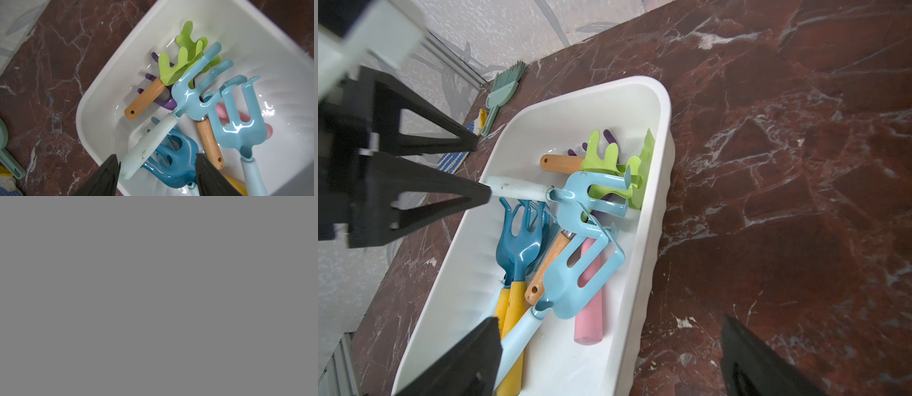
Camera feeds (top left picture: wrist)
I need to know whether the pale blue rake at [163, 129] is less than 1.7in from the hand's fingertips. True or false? false
